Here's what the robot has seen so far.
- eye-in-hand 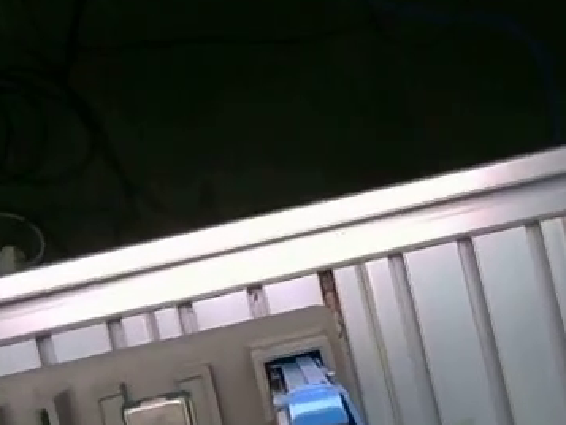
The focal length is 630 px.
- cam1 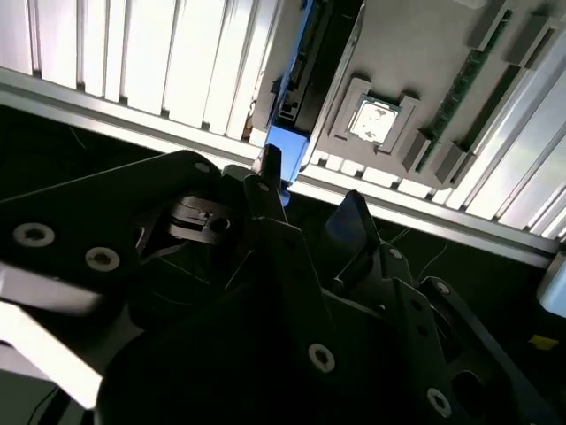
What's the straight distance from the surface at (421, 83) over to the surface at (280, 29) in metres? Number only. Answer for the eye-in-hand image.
0.29

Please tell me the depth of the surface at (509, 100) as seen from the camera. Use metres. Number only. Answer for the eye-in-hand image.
1.24

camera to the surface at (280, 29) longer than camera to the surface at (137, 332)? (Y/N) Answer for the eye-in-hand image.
Y

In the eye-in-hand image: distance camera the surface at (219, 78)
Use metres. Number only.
1.22

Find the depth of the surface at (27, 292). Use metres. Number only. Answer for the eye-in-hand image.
0.34

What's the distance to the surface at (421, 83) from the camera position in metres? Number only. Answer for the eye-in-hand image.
1.23

